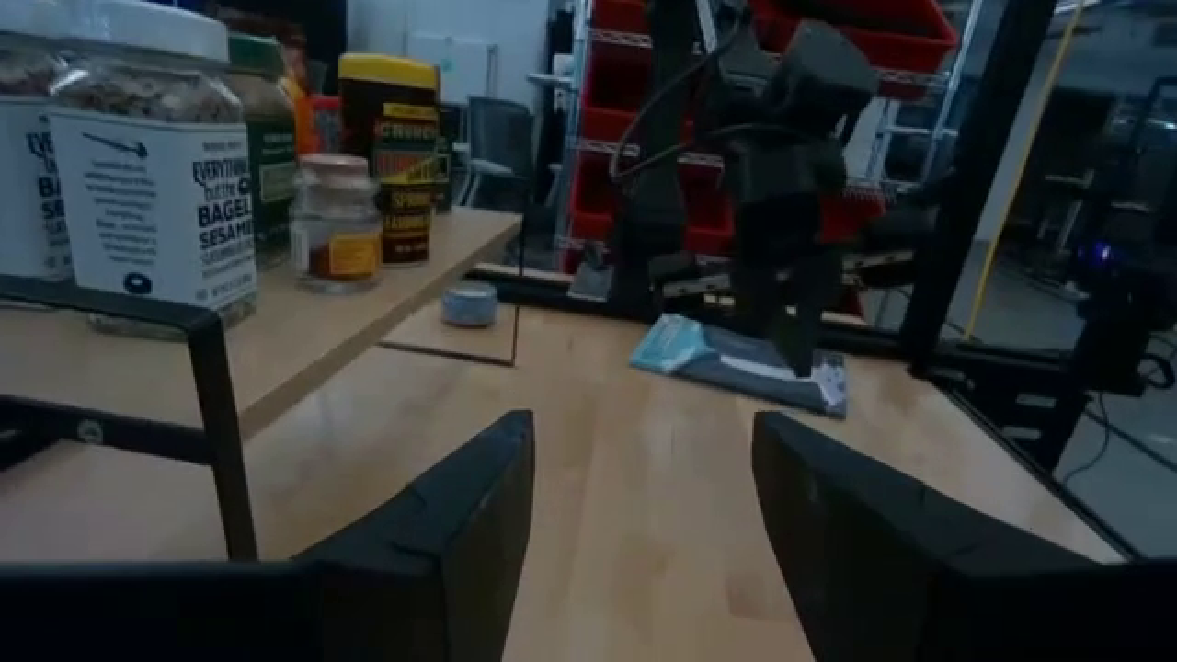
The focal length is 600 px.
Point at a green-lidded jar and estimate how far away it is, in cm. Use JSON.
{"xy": [254, 54], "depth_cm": 27.0}
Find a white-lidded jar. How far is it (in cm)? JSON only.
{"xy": [144, 111], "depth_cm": 18.2}
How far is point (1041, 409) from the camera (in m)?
0.738
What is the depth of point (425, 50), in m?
4.295
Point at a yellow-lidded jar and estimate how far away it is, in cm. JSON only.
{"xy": [387, 83], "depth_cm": 29.4}
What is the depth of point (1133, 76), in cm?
422.6
